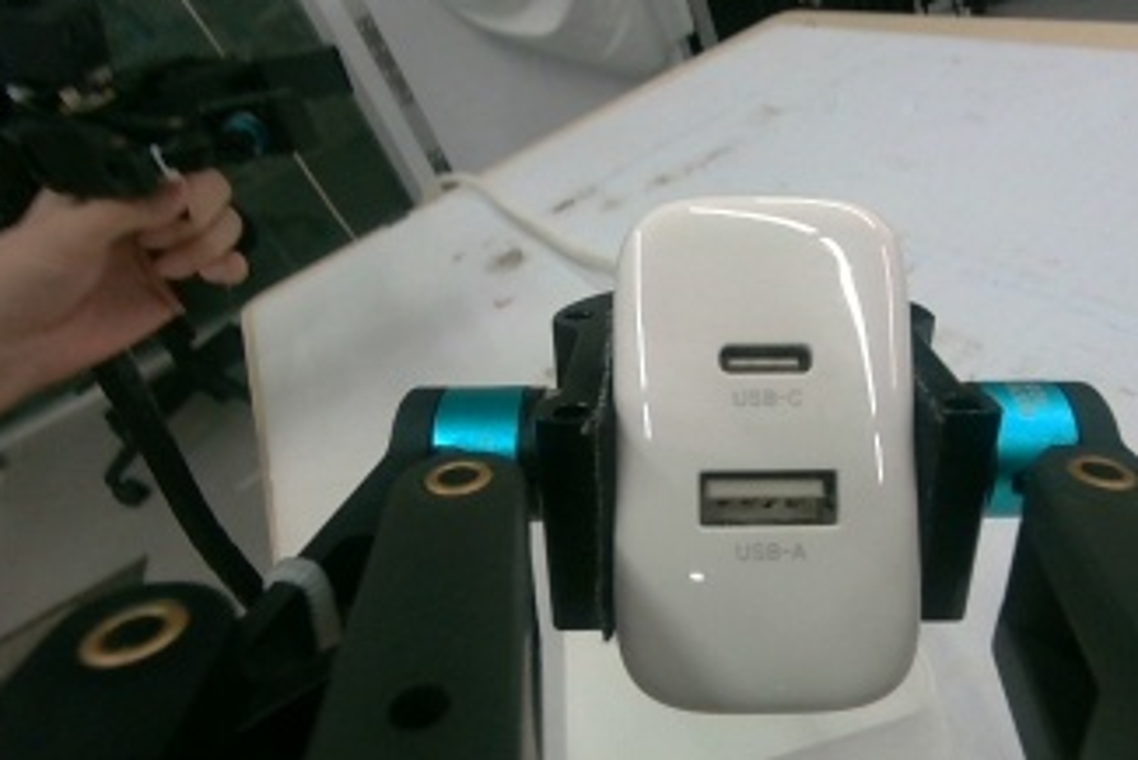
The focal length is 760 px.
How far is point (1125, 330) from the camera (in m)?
0.261
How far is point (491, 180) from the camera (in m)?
0.615
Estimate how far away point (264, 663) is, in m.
0.062
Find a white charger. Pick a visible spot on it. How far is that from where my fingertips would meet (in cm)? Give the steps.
Where the fingertips would meet: pixel (735, 439), depth ≈ 11.2 cm
White charger: pixel (765, 492), depth ≈ 8.6 cm
Ahead = object depth - fingertip depth = 8.6 - 11.2 = -2.6 cm
Right of the fingertips ≈ 0.1 cm
Down from the fingertips ≈ 0.4 cm
Total distance = √(ahead² + right² + down²) = √((-2.6)² + 0.1² + 0.4²) = 2.6 cm
